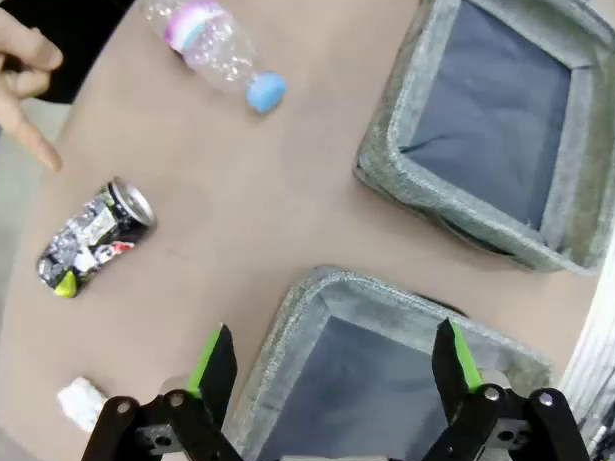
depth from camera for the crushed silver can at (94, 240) Measured from the camera, the crushed silver can at (94, 240) is 10.1 inches away.
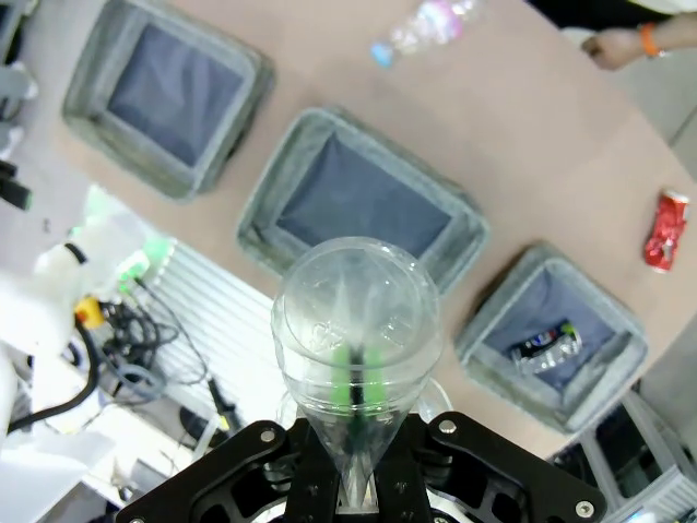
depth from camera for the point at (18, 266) Measured from the camera, the point at (18, 266) is 69.9 inches away.
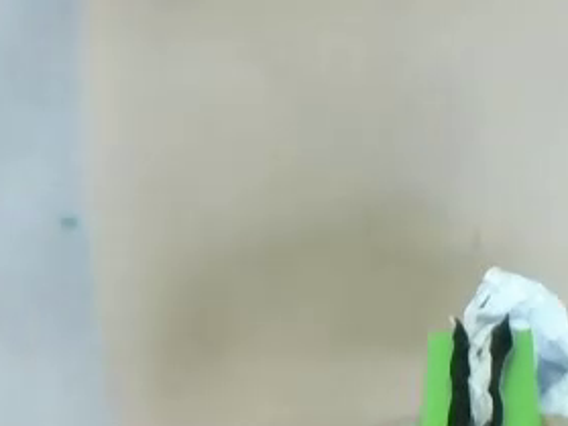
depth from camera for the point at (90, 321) Measured from the camera, the point at (90, 321) is 47.2 inches away.
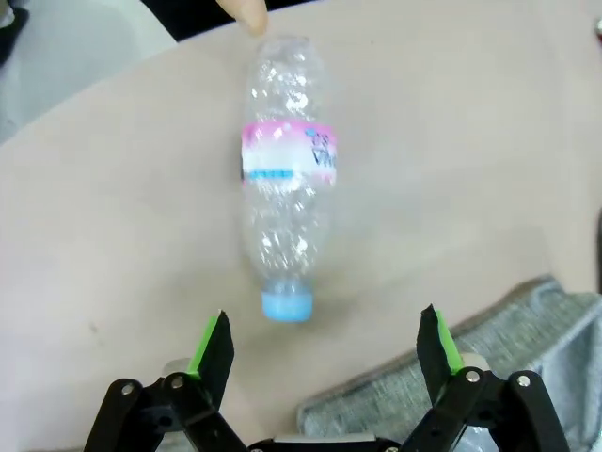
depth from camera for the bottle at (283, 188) Measured from the camera, the bottle at (283, 188) is 7.4 inches away.
